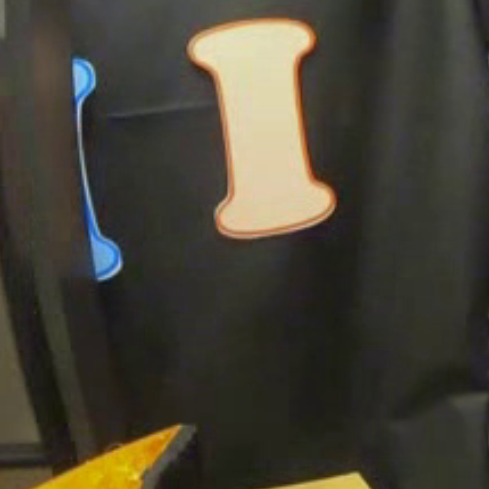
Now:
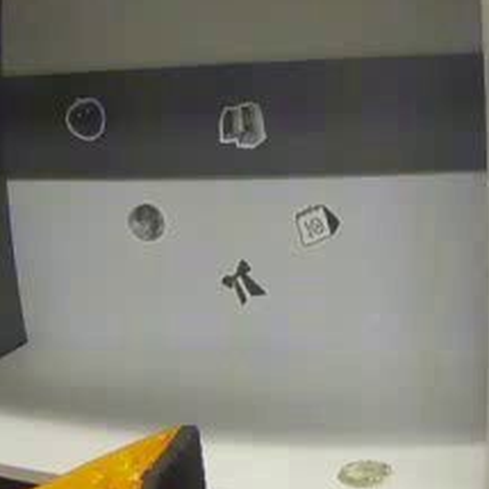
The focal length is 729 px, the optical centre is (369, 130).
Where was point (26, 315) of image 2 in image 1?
out of view
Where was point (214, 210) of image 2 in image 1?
out of view
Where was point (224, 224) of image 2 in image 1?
out of view
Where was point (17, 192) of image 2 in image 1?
out of view
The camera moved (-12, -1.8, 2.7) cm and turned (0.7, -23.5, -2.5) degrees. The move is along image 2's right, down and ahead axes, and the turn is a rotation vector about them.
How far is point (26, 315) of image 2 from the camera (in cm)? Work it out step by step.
In image 1: out of view, so can't triangulate
Depth ~ 66.9 cm
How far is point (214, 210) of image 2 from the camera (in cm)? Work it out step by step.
In image 1: out of view, so can't triangulate
Depth ~ 64.9 cm
